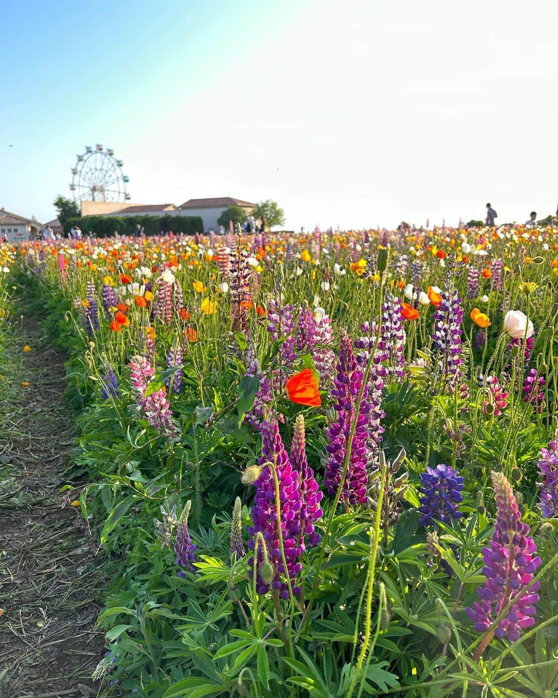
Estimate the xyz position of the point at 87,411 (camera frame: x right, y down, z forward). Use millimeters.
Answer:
(-1438, 468, 3836)

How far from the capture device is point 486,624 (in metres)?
1.08

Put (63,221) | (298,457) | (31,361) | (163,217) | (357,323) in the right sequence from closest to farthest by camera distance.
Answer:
(298,457) → (357,323) → (31,361) → (163,217) → (63,221)

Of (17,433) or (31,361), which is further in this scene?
(31,361)

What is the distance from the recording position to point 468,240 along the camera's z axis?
27.5 feet

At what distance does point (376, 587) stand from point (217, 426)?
1.24m

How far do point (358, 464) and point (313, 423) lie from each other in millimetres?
958

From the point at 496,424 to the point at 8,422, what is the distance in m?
3.71

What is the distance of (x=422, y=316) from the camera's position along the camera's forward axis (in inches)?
167

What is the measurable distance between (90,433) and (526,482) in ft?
8.55

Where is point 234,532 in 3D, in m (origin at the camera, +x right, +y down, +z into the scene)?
(-0.12, 0.50, 1.40)

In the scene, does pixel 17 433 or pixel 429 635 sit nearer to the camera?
pixel 429 635

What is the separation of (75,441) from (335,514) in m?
2.67

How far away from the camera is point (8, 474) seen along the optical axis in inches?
137

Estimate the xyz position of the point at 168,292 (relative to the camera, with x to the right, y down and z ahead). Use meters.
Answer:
(-0.89, -0.46, 4.11)

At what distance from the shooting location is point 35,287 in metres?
9.66

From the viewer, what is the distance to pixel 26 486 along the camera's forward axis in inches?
132

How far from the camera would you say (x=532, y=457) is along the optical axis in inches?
92.4

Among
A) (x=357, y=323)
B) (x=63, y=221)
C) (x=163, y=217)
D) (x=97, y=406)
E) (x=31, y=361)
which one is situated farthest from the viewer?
(x=63, y=221)

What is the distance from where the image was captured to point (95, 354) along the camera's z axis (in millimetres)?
4211

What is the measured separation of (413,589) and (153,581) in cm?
100

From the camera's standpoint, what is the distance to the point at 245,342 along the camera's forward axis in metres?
2.34
